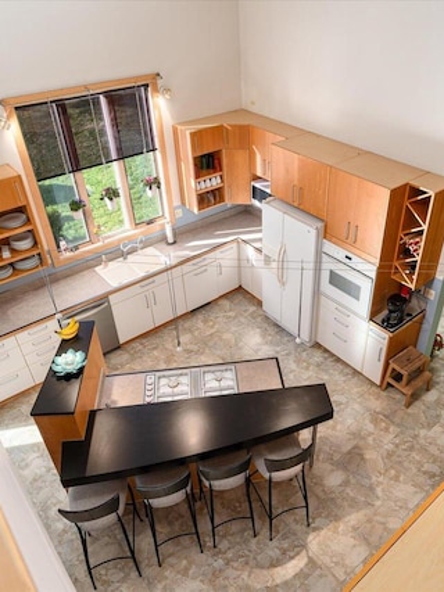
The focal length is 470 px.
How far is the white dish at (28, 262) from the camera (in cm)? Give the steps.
Edge pixels: (14, 268), (41, 258)
Physical size ≈ 30.8 cm
Apparent size = sqrt((41 - 14)^2 + (268 - 258)^2) = 29 px
Depth = focal length * physical size / apparent size = 470 * 30.8 / 29 = 499.2 cm
